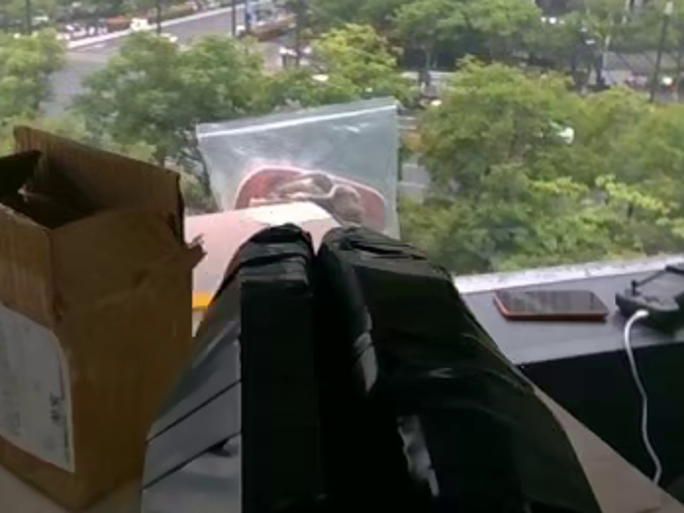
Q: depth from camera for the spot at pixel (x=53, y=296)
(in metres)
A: The depth is 0.274 m.
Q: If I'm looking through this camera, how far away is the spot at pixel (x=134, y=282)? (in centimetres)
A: Estimated at 30.0 cm.
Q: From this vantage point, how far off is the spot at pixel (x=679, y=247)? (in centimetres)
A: 109.0 cm, roughly.
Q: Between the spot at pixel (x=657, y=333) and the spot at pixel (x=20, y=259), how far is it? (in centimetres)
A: Around 84.8 cm.
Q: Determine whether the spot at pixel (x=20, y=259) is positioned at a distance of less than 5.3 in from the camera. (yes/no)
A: No.
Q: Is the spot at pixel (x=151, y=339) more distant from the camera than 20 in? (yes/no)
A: No.
